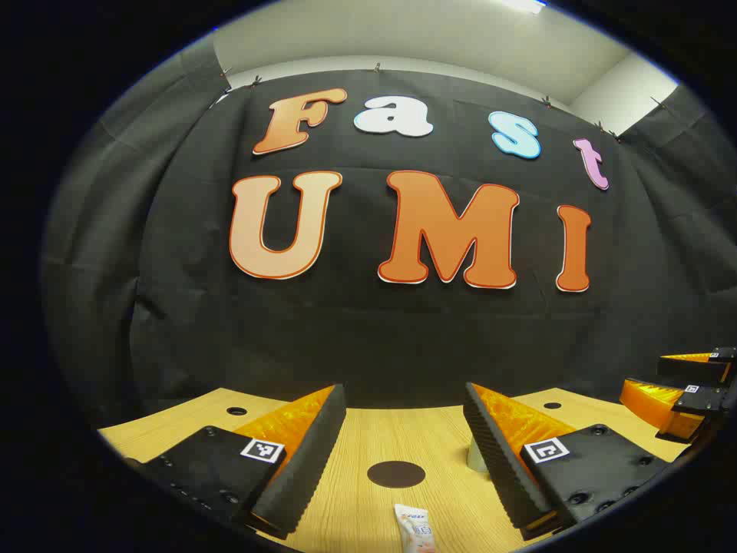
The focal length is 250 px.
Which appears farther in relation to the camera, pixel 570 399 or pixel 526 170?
pixel 526 170

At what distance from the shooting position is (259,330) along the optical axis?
582 mm

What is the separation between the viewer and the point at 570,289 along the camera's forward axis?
52.0 cm

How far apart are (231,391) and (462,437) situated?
58.0cm

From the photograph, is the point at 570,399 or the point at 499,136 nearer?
the point at 570,399

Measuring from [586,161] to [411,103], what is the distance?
0.65m

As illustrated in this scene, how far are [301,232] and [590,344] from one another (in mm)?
923

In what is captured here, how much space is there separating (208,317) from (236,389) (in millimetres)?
248

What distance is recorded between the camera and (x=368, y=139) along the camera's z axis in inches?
22.51

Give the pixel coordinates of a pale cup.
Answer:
(476,457)

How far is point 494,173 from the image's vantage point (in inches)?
21.53

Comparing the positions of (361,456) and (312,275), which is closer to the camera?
(361,456)

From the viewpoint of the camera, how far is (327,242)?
1.863 feet

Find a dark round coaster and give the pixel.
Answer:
(395,474)

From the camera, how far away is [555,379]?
20.40 inches

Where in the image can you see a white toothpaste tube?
(415,528)

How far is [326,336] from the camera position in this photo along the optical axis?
0.57 metres

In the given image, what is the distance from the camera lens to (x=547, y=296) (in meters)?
0.53

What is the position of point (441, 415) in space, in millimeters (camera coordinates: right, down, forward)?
(160, 373, 473)

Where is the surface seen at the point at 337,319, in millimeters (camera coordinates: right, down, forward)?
(-75, 115, 570)

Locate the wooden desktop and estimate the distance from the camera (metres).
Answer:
(365, 445), 0.340 metres
